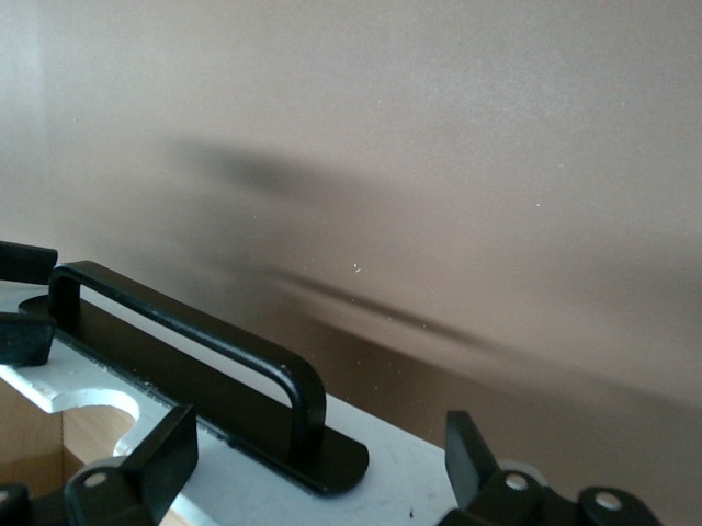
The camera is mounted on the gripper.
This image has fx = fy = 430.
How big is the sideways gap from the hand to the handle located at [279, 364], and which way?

left: 15 millimetres

